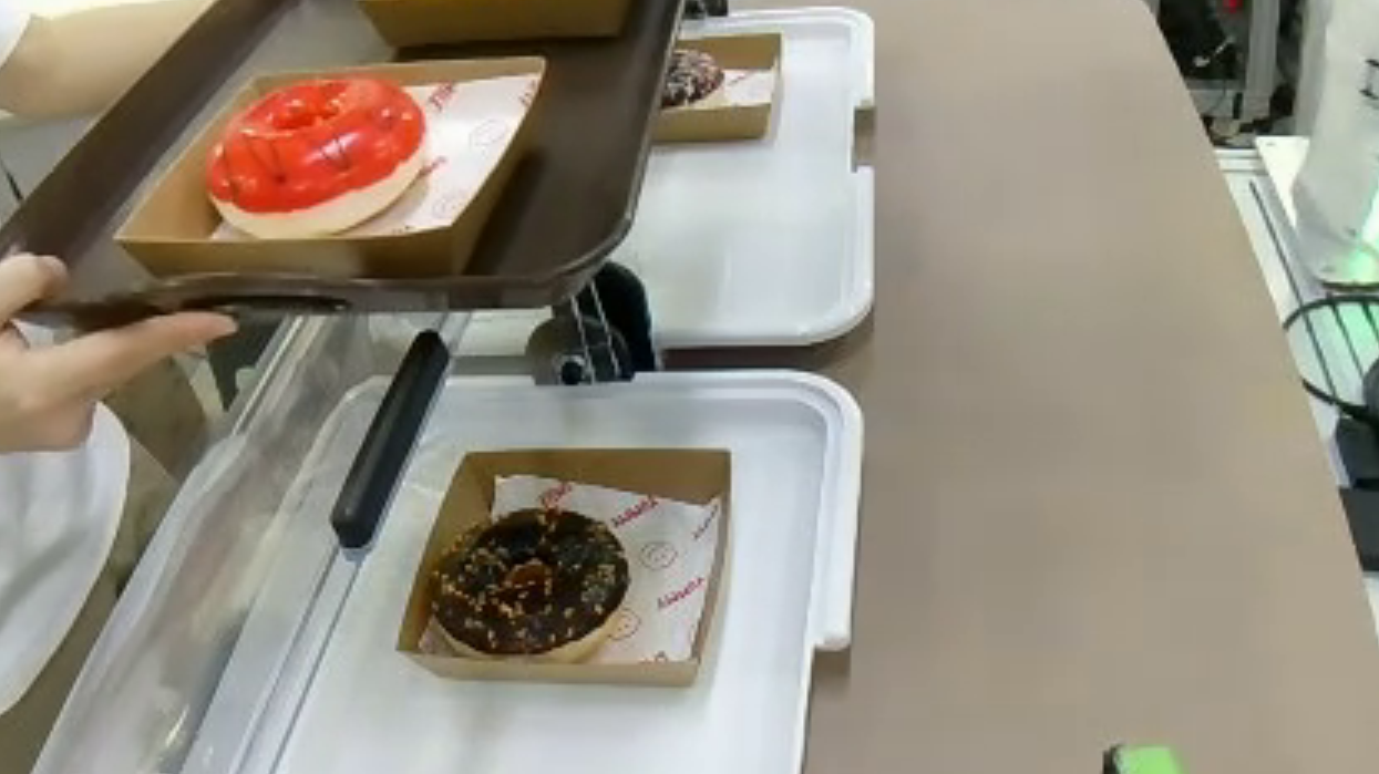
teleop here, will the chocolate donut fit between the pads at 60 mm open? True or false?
False.
